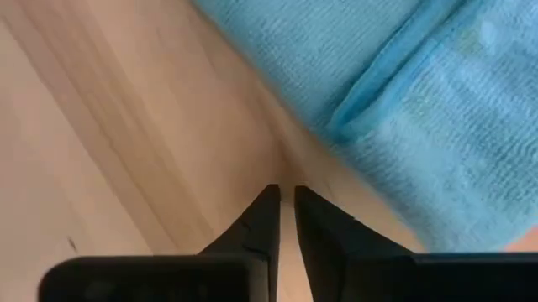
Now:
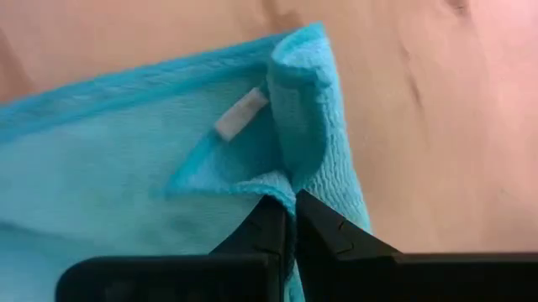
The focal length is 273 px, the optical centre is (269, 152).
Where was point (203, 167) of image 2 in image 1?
out of view
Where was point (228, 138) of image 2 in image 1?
out of view
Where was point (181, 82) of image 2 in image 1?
out of view
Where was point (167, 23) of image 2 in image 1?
out of view
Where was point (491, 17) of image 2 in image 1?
out of view
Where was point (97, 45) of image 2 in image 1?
out of view
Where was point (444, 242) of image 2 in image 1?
out of view
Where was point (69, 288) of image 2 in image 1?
on the gripper
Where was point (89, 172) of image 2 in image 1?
out of view
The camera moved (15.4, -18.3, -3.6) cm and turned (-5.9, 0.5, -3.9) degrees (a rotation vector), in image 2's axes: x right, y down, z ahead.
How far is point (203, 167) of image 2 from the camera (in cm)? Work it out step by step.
In image 1: out of view, so can't triangulate
Depth ≈ 12.4 cm
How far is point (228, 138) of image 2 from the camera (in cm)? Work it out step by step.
In image 1: out of view, so can't triangulate
Depth ≈ 12.2 cm
